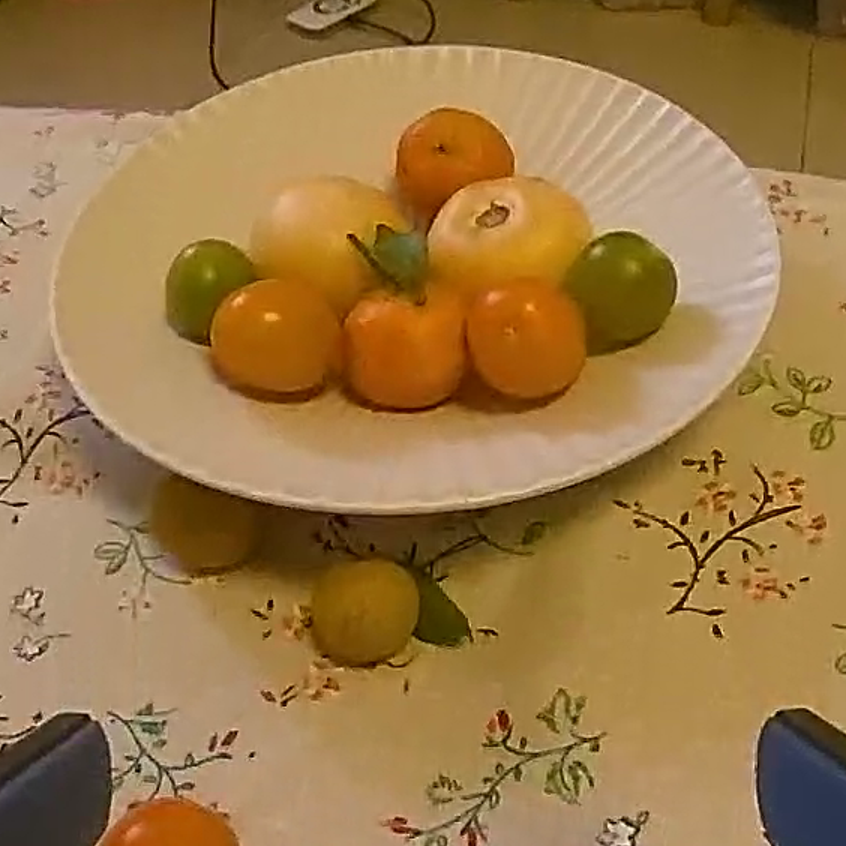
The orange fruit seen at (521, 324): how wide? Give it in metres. Somewhere near 0.030 m.
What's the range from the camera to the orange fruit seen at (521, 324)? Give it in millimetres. 280 mm.
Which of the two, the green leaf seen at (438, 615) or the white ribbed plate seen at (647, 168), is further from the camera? The white ribbed plate is the more distant one.
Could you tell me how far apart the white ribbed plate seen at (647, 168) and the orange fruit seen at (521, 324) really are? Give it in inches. 3.9 in
